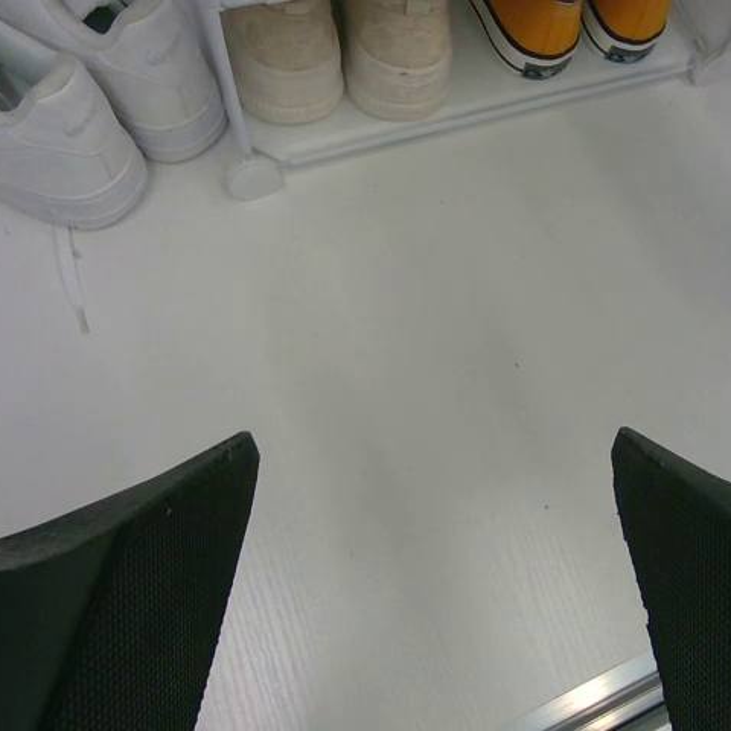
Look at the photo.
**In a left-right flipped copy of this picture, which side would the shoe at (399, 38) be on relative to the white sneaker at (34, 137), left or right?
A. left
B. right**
A.

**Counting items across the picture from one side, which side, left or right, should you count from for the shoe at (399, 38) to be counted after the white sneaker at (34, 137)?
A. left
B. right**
A.

